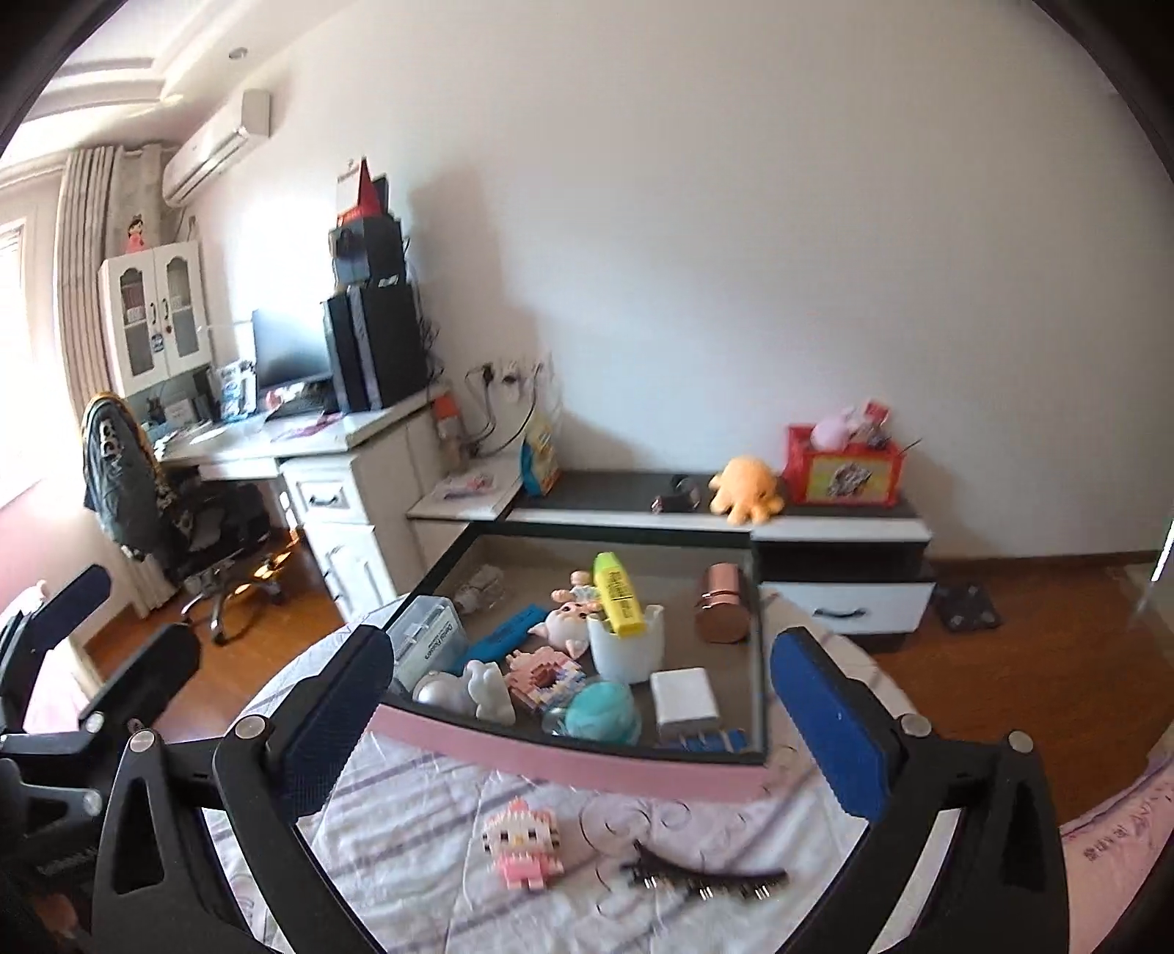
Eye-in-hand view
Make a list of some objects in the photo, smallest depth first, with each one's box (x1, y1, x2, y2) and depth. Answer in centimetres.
pink hello kitty figurine: [482, 798, 564, 891], 19.3 cm
teal round container: [544, 680, 642, 745], 26.0 cm
white power adapter: [650, 668, 720, 741], 26.8 cm
white plastic cup: [588, 605, 665, 685], 29.9 cm
yellow highlighter: [594, 552, 645, 637], 30.5 cm
brown cylindrical container: [694, 563, 751, 644], 33.2 cm
pink hello kitty figurine: [528, 602, 591, 659], 33.2 cm
red toy box: [784, 426, 904, 506], 106.9 cm
orange octopus plush toy: [710, 456, 784, 525], 108.6 cm
black hair clip: [651, 474, 701, 513], 116.4 cm

